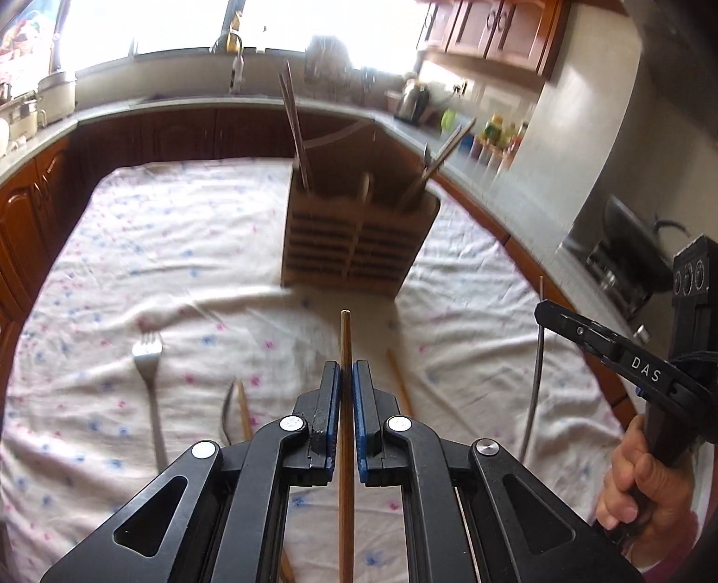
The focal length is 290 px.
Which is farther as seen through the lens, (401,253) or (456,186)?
(456,186)

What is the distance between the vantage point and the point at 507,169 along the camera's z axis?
35.93 inches

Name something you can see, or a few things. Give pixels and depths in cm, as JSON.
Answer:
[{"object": "wooden chopstick", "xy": [242, 405], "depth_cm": 20.4}, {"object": "flowered tablecloth", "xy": [172, 253], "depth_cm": 29.8}, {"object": "wooden utensil holder", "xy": [357, 243], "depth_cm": 28.7}, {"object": "fork", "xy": [149, 364], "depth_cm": 19.1}]

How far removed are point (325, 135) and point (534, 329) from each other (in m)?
1.16

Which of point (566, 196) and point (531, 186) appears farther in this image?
point (531, 186)

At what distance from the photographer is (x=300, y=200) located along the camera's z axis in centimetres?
24.4

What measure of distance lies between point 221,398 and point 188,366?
0.04 m

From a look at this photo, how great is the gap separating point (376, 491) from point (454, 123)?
54.40 inches

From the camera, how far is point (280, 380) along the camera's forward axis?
232 millimetres

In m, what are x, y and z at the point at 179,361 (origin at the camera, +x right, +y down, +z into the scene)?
(-0.157, 0.062, 0.210)

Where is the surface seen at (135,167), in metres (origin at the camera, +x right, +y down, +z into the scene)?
(-0.449, -0.257, 0.408)

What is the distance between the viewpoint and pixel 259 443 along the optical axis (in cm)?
6.8

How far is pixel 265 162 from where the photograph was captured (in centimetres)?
51.8

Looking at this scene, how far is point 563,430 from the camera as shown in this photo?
0.26 m

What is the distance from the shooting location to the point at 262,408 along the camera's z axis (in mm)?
209

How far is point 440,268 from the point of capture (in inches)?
16.87

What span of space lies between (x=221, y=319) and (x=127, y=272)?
0.479 ft

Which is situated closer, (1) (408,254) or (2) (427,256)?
(1) (408,254)
